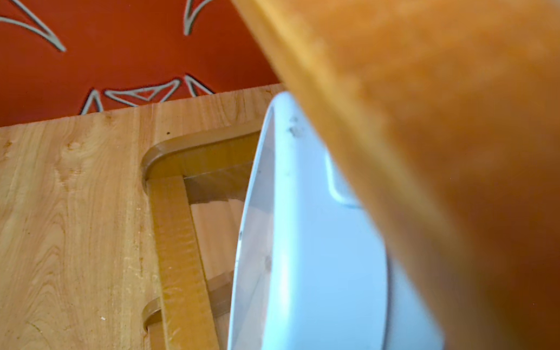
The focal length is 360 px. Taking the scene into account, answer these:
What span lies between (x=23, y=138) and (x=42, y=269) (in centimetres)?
22.3

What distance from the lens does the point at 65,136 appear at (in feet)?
1.732

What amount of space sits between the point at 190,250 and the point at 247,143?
0.069 metres

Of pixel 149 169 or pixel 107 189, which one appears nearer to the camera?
pixel 149 169

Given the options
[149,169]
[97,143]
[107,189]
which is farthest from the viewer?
[97,143]

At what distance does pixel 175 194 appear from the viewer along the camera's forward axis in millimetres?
210

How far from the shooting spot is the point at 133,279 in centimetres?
36.6

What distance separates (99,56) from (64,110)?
0.103m

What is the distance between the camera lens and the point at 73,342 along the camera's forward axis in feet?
1.073

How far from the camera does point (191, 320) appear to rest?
0.157 m

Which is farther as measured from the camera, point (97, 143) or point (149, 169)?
point (97, 143)

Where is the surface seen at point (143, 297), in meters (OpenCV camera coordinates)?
(-0.122, 0.106, 0.351)

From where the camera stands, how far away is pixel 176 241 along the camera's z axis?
186 mm

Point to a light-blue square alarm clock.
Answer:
(317, 325)

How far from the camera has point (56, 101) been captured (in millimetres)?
596

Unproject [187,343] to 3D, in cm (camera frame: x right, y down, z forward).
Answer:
(-3.6, 6.3, 15.0)

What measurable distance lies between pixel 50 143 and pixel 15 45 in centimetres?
13.5

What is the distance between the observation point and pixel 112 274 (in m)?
0.370
